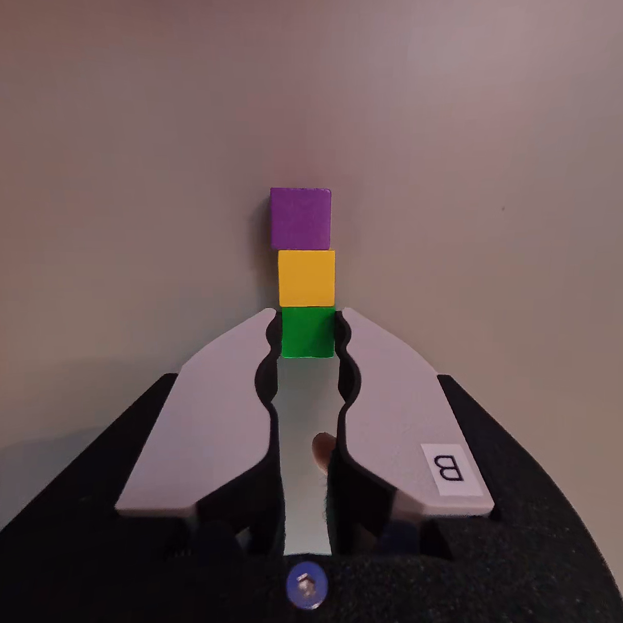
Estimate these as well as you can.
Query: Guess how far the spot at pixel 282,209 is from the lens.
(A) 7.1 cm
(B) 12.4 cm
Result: (B) 12.4 cm
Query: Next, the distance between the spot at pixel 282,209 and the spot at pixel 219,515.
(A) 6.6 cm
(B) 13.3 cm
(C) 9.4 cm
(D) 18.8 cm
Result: (C) 9.4 cm
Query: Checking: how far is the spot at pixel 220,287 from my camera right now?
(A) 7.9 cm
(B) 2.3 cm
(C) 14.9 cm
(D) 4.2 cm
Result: (C) 14.9 cm
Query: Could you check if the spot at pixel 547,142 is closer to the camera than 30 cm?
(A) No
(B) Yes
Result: (B) Yes
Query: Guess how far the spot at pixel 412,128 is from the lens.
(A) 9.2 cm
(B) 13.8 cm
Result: (B) 13.8 cm
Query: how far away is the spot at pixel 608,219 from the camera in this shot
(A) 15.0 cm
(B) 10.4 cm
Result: (A) 15.0 cm
